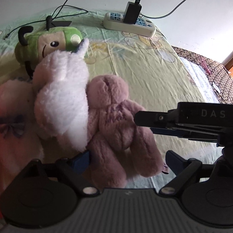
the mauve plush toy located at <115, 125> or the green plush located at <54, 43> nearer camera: mauve plush toy
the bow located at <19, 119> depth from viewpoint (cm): 12.9
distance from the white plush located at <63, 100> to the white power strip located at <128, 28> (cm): 35.7
